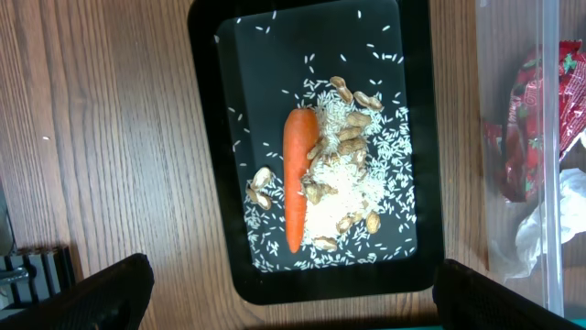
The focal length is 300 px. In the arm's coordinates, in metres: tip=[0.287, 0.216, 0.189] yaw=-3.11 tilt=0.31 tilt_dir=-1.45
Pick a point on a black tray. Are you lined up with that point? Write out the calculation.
Black tray: at (401, 275)
Where the gripper would land: (298, 176)
Offset right in the picture: about 0.102 m
Offset up in the picture: about -0.099 m
Picture right, in the arm's axes = (cos(yaw), sin(yaw)) = (cos(-3.11), sin(-3.11)) = (-1.000, -0.032)
Picture up, in the arm's axes = (-sin(yaw), cos(yaw)) = (0.032, -1.000)
Move = offset right * picture right + offset up * picture up = 0.102 * (-1.000, -0.032) + (-0.099) * (0.032, -1.000) = (-0.105, 0.096) m
Target = tip + move = (0.287, 0.216) + (-0.105, 0.096) = (0.182, 0.312) m
Distance to move = sqrt((-0.105)^2 + 0.096^2) = 0.142 m
Lined up (within 0.02 m)? 0.142 >= 0.02, so no
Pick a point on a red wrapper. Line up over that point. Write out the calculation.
Red wrapper: at (517, 175)
Where the gripper would land: (298, 176)
Offset right in the picture: about 0.177 m
Offset up in the picture: about 0.007 m
Picture right, in the arm's axes = (cos(yaw), sin(yaw)) = (cos(-3.11), sin(-3.11)) = (-1.000, -0.032)
Picture up, in the arm's axes = (-sin(yaw), cos(yaw)) = (0.032, -1.000)
Move = offset right * picture right + offset up * picture up = 0.177 * (-1.000, -0.032) + 0.007 * (0.032, -1.000) = (-0.177, -0.013) m
Target = tip + move = (0.287, 0.216) + (-0.177, -0.013) = (0.110, 0.203) m
Distance to move = sqrt((-0.177)^2 + (-0.013)^2) = 0.177 m
Lined up already (within 0.02 m)? 0.177 >= 0.02, so no
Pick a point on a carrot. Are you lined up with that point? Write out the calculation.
Carrot: at (302, 129)
Where the gripper would land: (298, 176)
Offset right in the picture: about 0.003 m
Offset up in the picture: about 0.041 m
Picture right, in the arm's axes = (cos(yaw), sin(yaw)) = (cos(-3.11), sin(-3.11)) = (-1.000, -0.032)
Picture up, in the arm's axes = (-sin(yaw), cos(yaw)) = (0.032, -1.000)
Move = offset right * picture right + offset up * picture up = 0.003 * (-1.000, -0.032) + 0.041 * (0.032, -1.000) = (-0.002, -0.041) m
Target = tip + move = (0.287, 0.216) + (-0.002, -0.041) = (0.285, 0.175) m
Distance to move = sqrt((-0.002)^2 + (-0.041)^2) = 0.041 m
Lined up (within 0.02 m)? 0.041 >= 0.02, so no
